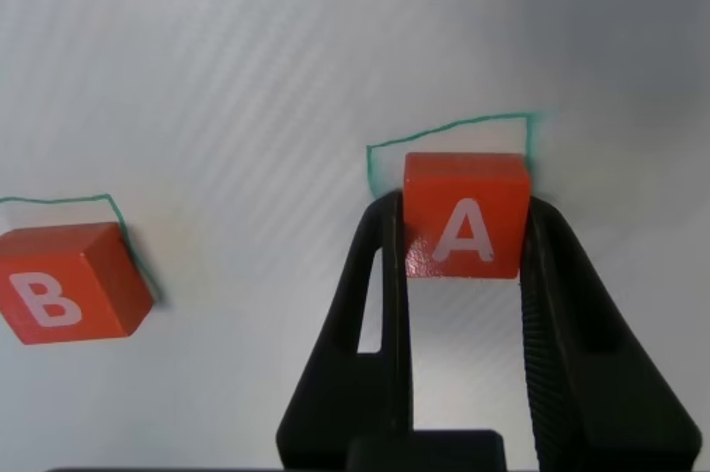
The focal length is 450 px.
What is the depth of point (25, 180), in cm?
11.7
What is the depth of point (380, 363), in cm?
7.7
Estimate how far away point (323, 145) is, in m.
0.115
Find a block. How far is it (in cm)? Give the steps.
Location: (62, 282)
Opposite edges: (61, 227), (70, 339)
Size in pixels = √((70 − 61)² + (339 − 227)²) = 112 px
Physical size ≈ 3.1 cm
Depth = focal length × physical size ÷ size in pixels = 450 × 3.1 ÷ 112 = 12.5 cm
